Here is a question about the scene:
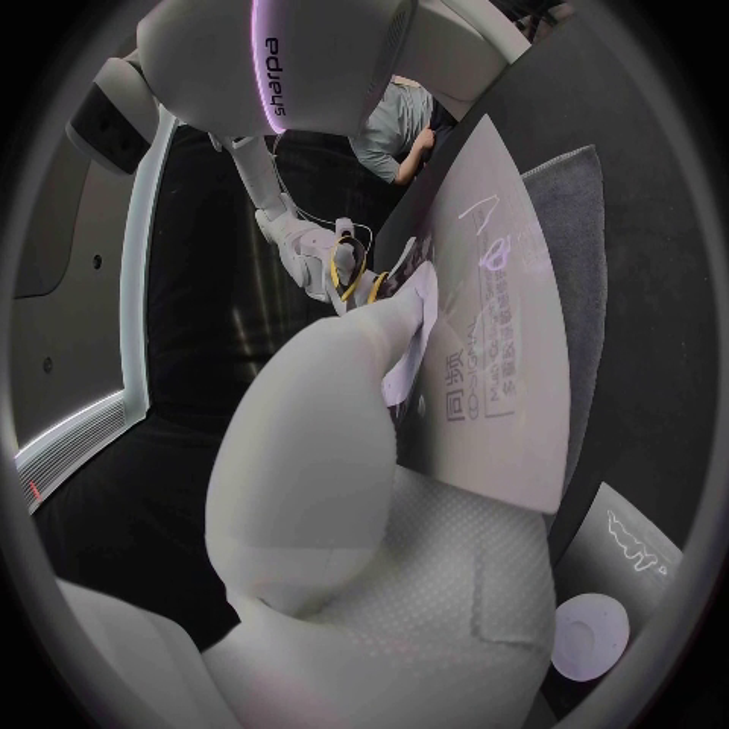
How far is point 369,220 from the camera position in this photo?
39.10 inches

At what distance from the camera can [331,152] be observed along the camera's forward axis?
3.102 feet

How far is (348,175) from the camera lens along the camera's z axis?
0.96 meters
